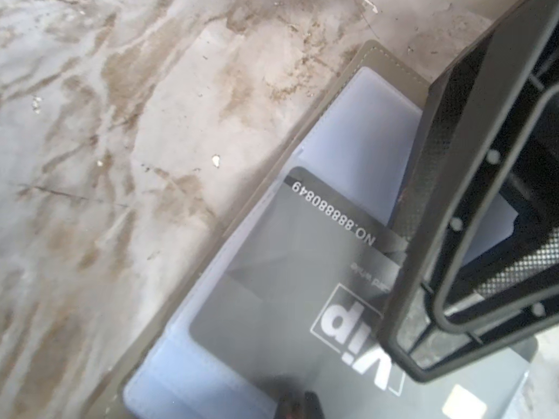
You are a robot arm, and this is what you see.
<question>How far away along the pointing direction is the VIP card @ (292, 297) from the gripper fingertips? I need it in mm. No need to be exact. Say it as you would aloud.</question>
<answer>Eighteen millimetres</answer>
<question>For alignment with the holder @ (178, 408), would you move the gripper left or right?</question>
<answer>Left</answer>
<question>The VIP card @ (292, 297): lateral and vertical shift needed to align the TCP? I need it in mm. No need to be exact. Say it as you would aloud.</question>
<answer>Two millimetres left and twenty-one millimetres up</answer>
